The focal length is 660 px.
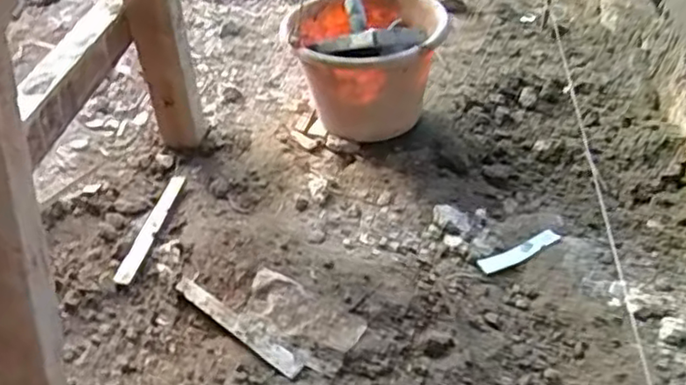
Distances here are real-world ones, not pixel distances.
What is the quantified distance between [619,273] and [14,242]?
0.683m

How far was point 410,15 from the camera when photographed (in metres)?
1.031

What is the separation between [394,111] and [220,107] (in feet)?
0.967

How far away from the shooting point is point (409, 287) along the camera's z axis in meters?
0.804

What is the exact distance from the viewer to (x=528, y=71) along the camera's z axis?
1.161 m

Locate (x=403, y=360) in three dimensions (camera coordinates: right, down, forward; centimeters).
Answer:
(6.8, 18.7, 73.7)

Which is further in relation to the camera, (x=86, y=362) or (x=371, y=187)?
(x=371, y=187)

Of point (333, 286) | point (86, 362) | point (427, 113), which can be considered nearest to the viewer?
point (86, 362)

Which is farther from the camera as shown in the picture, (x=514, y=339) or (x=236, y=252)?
(x=236, y=252)

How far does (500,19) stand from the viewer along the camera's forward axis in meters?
1.340

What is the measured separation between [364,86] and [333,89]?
48 millimetres

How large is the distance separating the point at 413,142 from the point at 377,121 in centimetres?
6.8

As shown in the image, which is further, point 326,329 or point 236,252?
point 236,252

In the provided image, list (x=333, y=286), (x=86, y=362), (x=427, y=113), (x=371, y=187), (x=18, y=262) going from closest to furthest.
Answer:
(x=18, y=262) < (x=86, y=362) < (x=333, y=286) < (x=371, y=187) < (x=427, y=113)

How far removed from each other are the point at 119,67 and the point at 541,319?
2.781 feet

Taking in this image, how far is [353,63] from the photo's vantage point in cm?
88.1

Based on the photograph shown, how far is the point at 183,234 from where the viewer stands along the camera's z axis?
879 mm

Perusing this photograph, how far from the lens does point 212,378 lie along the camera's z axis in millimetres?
712

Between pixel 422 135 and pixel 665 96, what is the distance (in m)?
0.383

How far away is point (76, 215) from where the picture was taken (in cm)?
90.1

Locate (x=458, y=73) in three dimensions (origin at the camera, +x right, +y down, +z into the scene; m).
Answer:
(0.205, -0.210, 1.167)

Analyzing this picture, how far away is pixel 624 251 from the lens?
85.7 cm

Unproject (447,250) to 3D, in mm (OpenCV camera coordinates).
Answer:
(135, 75, 854)
